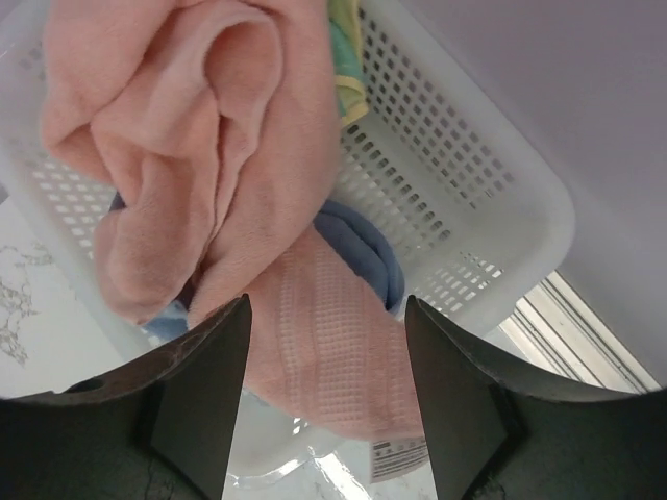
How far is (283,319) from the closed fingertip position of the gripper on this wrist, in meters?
0.099

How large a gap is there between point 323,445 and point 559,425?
20.6 centimetres

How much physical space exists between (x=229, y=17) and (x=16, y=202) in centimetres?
19.3

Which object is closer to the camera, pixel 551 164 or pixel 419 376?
pixel 419 376

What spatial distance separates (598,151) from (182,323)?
0.239 m

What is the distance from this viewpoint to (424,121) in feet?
0.891

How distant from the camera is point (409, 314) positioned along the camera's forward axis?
0.481 ft

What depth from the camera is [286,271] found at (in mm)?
261

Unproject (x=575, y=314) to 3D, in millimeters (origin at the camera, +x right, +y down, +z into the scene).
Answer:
(187, 48, 309)

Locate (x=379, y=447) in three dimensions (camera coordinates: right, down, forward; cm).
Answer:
(2.4, 9.6, 19.9)

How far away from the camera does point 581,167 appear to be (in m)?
0.195

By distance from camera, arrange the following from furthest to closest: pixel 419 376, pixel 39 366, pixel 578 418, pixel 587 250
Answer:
pixel 39 366 → pixel 587 250 → pixel 419 376 → pixel 578 418

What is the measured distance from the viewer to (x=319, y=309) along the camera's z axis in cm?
24.1

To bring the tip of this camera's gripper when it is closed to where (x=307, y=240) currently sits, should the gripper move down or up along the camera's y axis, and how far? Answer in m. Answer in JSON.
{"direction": "up", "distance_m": 0.028}

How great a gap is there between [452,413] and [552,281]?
0.858 ft

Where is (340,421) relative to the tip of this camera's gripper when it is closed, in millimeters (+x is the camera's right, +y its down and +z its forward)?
(6, 69, 65)

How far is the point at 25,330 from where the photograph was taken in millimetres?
392

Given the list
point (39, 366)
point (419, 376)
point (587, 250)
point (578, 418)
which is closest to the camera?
point (578, 418)

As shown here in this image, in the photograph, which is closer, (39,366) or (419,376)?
(419,376)

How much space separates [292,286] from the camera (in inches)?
9.97

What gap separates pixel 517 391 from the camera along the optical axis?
6.7cm

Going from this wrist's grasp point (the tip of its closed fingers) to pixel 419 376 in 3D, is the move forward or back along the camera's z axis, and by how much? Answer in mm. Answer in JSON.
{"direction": "back", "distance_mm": 20}

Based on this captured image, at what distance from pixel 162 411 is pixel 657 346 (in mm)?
314

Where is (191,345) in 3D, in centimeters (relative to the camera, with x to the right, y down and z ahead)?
(-3.4, 2.3, 9.9)

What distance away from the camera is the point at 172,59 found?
21.1cm

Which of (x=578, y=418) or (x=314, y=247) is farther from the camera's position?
(x=314, y=247)

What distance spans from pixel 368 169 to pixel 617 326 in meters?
0.219
